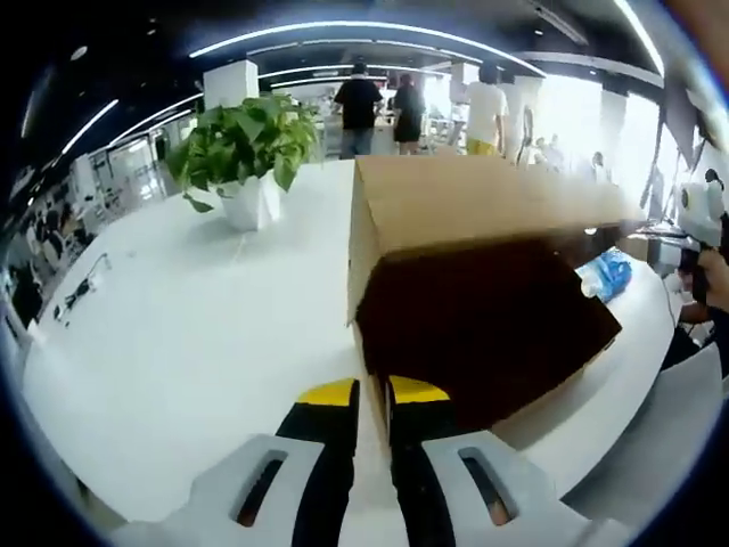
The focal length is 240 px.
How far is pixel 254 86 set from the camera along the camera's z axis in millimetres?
3665

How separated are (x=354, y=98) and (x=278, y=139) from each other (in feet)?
7.70

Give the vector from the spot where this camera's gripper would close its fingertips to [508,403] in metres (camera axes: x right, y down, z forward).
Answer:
(0.142, 0.087, 0.068)

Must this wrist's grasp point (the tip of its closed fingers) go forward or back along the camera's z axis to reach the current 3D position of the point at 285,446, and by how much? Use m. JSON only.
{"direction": "back", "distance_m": 0.070}

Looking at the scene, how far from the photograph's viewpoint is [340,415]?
77 millimetres

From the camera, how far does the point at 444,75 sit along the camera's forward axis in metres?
4.43

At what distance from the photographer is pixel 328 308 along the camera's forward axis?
0.33 metres

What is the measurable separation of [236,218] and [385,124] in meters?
2.88

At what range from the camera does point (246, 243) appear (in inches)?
18.14

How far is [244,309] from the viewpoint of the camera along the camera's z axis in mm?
317

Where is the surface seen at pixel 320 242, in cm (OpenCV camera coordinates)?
(-10.1, -5.6, 45.5)

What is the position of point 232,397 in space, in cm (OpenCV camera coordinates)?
(-16.0, 14.4, 21.2)

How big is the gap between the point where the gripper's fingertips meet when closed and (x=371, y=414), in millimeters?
127

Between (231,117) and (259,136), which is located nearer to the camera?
(231,117)

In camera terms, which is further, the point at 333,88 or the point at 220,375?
the point at 333,88

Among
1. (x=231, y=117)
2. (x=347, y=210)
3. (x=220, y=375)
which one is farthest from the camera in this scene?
(x=347, y=210)

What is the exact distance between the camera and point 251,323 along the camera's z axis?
11.78 inches

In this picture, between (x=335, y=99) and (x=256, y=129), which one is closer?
(x=256, y=129)

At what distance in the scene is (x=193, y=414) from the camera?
183mm

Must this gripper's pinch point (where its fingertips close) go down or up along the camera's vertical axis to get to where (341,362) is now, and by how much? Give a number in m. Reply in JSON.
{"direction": "down", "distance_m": 0.054}

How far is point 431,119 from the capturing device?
14.146ft

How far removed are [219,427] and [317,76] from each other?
6630 mm

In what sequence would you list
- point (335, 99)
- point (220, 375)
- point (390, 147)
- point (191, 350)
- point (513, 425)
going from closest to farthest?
point (513, 425), point (220, 375), point (191, 350), point (335, 99), point (390, 147)

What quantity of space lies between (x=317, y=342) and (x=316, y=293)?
8.7 cm

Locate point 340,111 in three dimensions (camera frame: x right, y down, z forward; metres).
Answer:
(-0.385, -1.858, 2.336)

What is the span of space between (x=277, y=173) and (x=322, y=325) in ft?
0.89

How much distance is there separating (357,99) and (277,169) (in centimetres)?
245.5
